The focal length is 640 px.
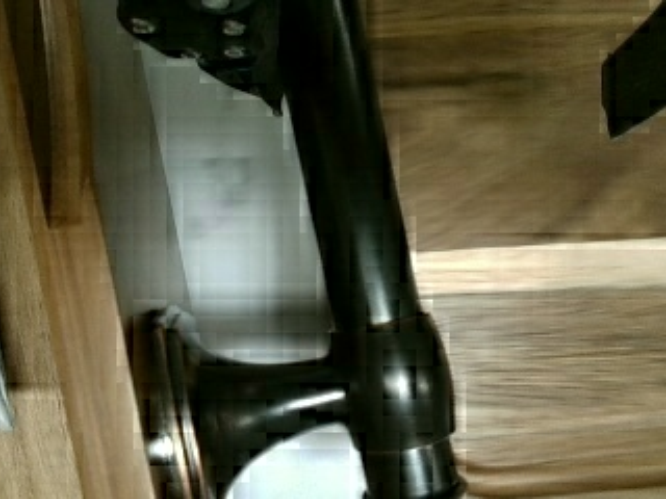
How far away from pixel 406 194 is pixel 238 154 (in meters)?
0.061

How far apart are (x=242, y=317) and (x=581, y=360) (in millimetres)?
116

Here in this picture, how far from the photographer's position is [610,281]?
0.725 ft

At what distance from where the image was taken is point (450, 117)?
0.218 metres

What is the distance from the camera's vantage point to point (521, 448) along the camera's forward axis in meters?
0.218

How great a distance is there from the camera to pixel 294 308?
0.740ft

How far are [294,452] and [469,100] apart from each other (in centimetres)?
13.5

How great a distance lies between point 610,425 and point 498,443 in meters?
0.039

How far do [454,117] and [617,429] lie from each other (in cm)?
11.9

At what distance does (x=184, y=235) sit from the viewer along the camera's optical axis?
223mm

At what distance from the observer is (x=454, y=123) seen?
21.8 cm

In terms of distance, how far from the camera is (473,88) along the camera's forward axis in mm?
219

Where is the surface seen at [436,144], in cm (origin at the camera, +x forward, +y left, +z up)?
(21.8, -3.5, 3.6)

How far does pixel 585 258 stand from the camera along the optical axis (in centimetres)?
22.1

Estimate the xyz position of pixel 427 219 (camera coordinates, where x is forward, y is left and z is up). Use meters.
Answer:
(0.217, -0.032, 0.010)

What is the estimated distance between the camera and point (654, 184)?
22.3 centimetres

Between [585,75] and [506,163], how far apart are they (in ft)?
0.135

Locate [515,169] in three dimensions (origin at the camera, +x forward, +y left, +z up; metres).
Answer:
(0.220, -0.062, 0.027)
